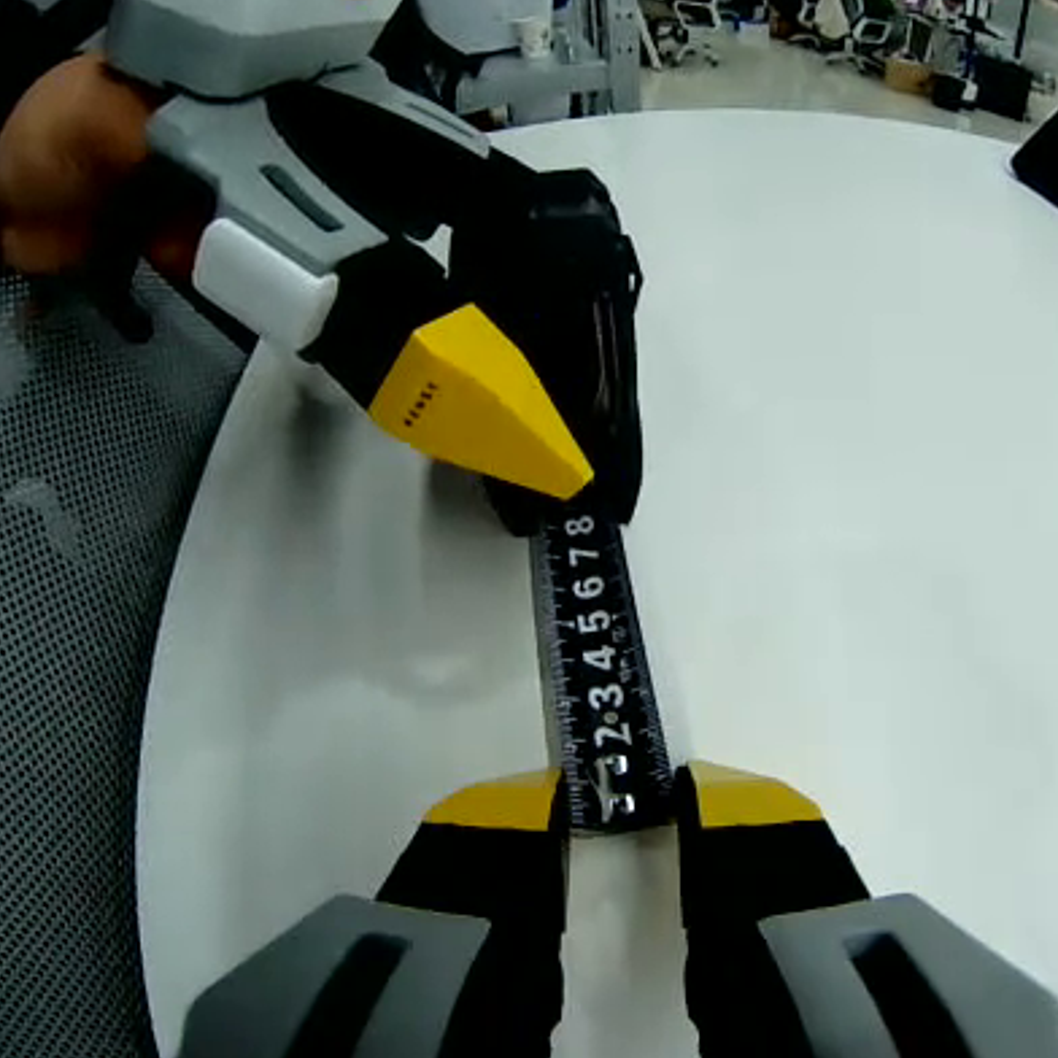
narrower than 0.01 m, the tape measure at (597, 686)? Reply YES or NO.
NO.
